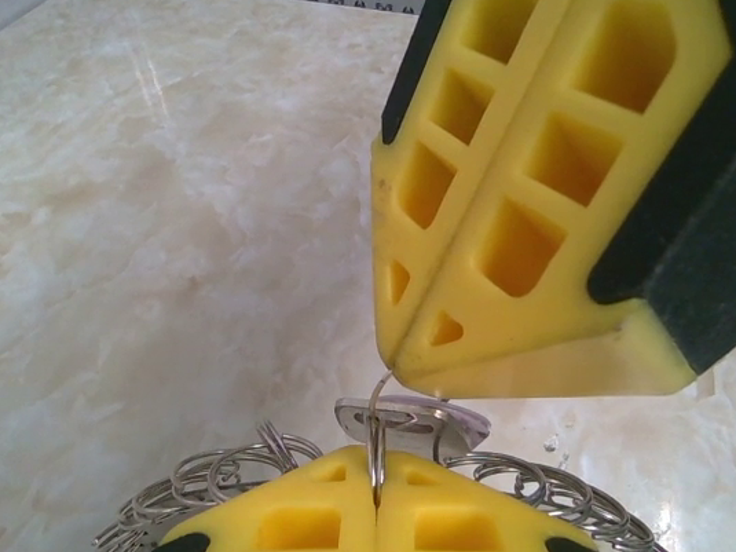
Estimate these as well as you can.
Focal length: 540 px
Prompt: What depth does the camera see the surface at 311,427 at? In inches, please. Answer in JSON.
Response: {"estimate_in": 10.4}

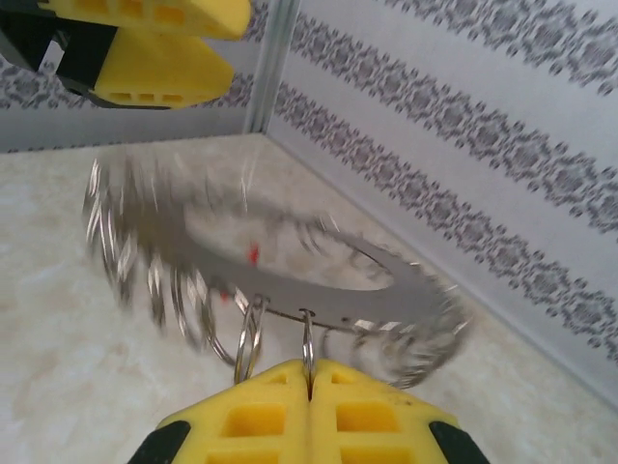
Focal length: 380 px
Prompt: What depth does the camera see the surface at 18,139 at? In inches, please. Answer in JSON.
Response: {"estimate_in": 22.4}

